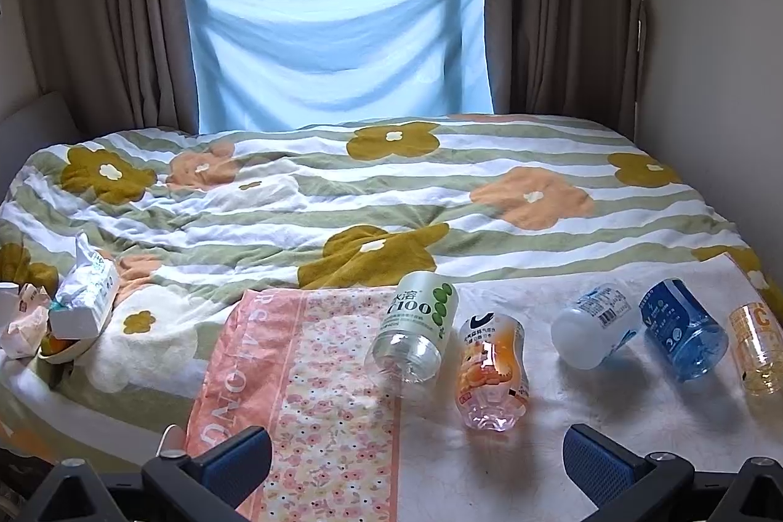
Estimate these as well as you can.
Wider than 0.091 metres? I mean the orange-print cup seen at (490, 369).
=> No
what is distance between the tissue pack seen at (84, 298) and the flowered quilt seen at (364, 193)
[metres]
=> 0.665 metres
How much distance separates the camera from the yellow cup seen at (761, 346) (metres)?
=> 0.353 metres
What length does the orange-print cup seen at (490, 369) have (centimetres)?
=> 9.7 centimetres
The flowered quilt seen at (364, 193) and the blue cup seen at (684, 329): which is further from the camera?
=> The flowered quilt
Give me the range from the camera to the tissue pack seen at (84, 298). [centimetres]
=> 65.4 centimetres
